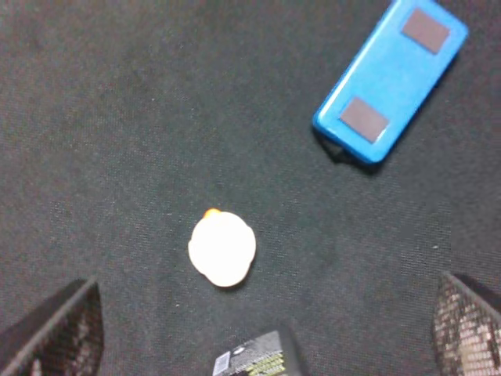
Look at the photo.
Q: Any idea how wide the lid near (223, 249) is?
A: Close to 1.8 in.
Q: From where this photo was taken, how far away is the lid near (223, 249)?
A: I'd say 12.9 in.
